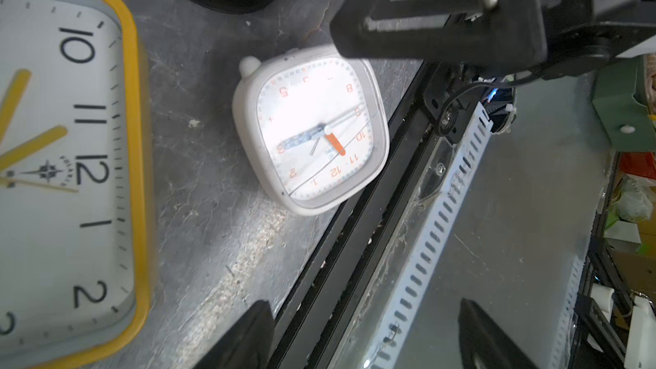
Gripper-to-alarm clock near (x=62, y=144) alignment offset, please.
Just 12.7 centimetres left and 3.9 centimetres up.
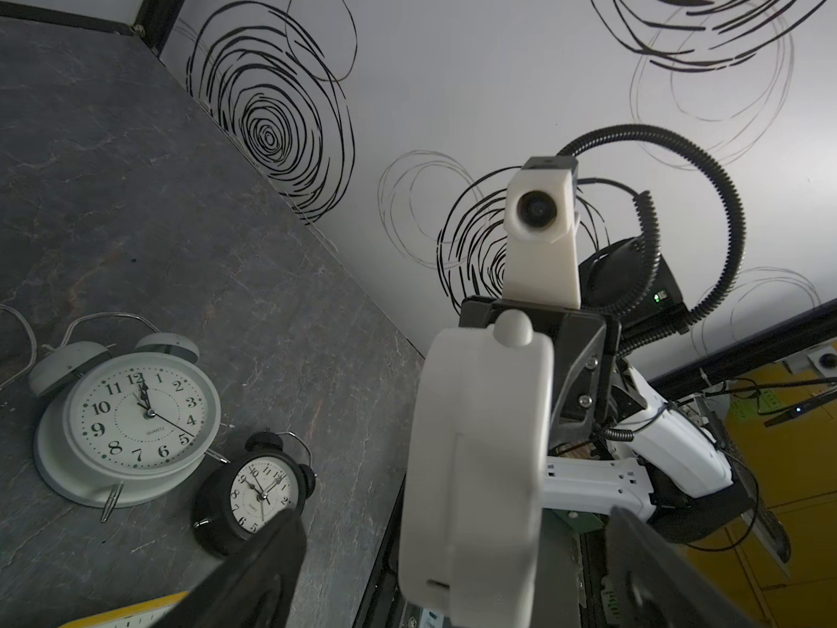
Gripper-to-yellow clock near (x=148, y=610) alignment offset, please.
Just 21.8 centimetres left and 19.5 centimetres down.
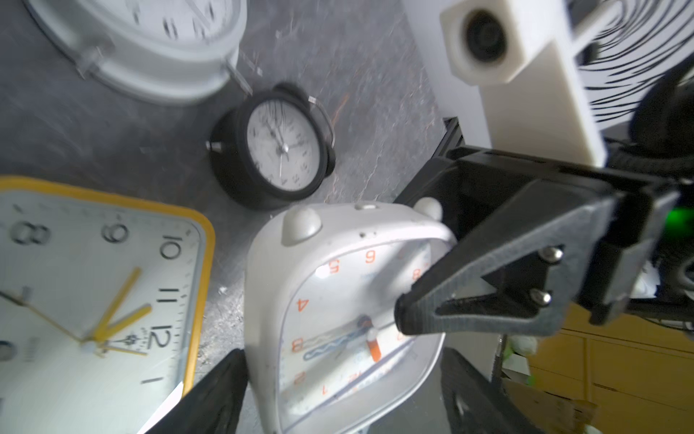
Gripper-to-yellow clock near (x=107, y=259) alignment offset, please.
Just 13.0 centimetres left and 1.0 centimetres up.
